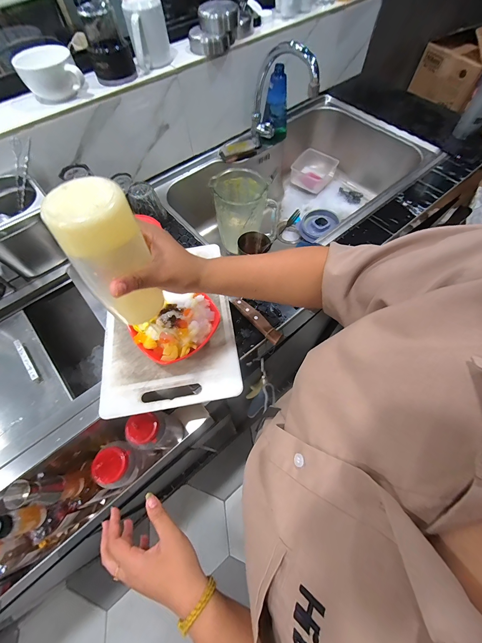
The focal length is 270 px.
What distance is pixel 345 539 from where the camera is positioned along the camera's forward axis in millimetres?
180

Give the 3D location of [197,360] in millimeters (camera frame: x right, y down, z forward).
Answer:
(-79, 70, 485)

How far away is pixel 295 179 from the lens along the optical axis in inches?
39.05

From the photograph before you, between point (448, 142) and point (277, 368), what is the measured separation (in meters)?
0.985

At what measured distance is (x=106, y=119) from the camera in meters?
0.589

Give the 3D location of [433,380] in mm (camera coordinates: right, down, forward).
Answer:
(134, 41, 185)

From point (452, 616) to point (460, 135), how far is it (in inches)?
44.56

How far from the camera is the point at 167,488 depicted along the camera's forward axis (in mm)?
1127

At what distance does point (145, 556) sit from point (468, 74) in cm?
179.9

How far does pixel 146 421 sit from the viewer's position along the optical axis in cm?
50.2

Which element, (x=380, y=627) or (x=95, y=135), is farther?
(x=95, y=135)

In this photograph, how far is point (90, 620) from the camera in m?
1.003

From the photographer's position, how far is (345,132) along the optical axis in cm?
92.7

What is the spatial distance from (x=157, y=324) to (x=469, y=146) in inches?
41.56

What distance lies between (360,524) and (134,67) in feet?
2.901

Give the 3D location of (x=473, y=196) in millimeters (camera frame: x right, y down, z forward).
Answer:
(1302, -698, 1484)

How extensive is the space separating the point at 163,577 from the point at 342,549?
0.247 metres

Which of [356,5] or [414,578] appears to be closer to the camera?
[414,578]

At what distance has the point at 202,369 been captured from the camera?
1.571ft

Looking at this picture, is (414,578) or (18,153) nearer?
(414,578)

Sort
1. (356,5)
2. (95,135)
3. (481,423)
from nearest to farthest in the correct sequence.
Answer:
1. (481,423)
2. (95,135)
3. (356,5)

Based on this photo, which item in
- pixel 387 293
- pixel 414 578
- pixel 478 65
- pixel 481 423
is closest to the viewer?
pixel 414 578

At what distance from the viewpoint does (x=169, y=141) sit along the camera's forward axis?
2.336 feet
